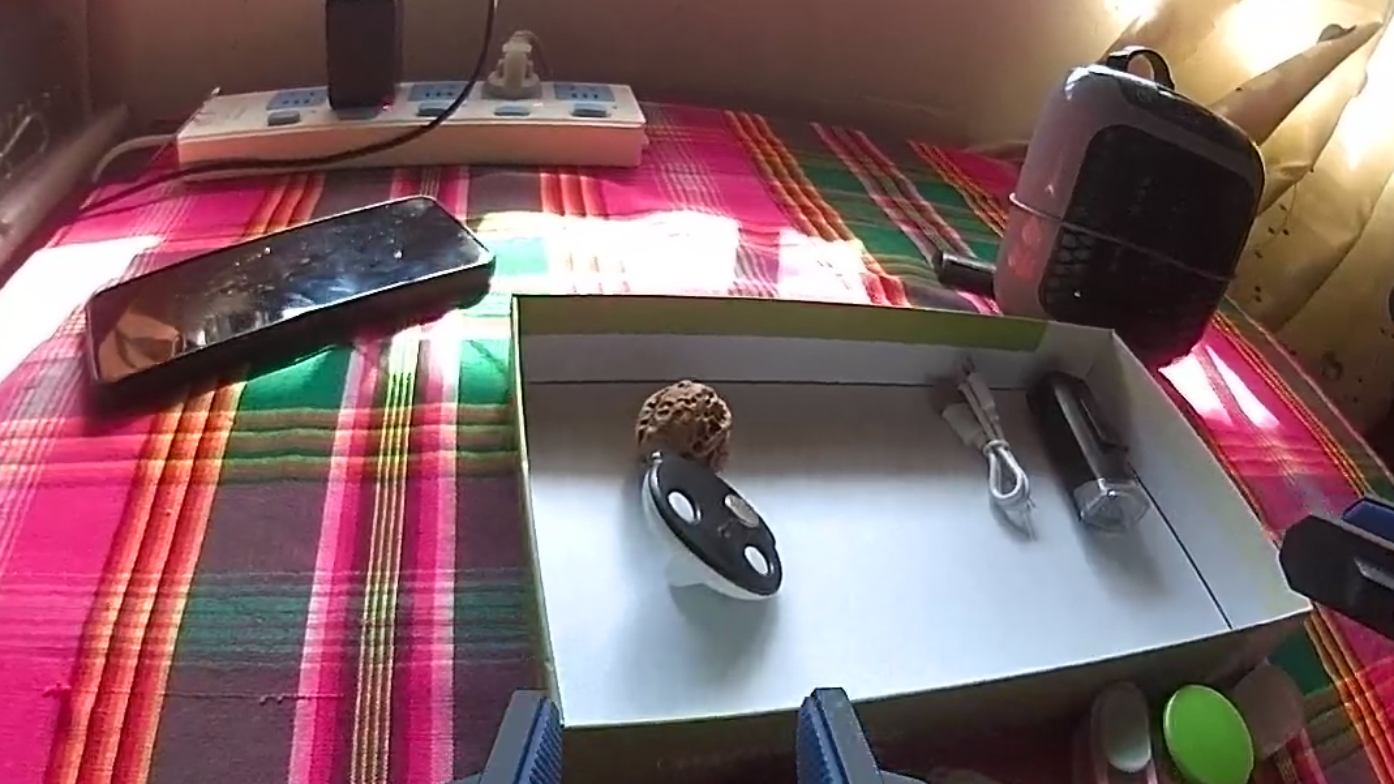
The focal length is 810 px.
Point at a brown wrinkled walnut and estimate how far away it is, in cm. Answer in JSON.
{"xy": [670, 416], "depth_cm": 21.6}
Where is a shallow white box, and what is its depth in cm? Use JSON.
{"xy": [886, 654], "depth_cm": 20.7}
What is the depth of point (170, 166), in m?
0.354
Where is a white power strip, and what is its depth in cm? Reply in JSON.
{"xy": [502, 137], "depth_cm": 37.2}
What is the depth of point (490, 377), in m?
0.261
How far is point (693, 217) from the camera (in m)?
0.359
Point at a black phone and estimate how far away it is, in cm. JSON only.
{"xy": [286, 288], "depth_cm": 26.3}
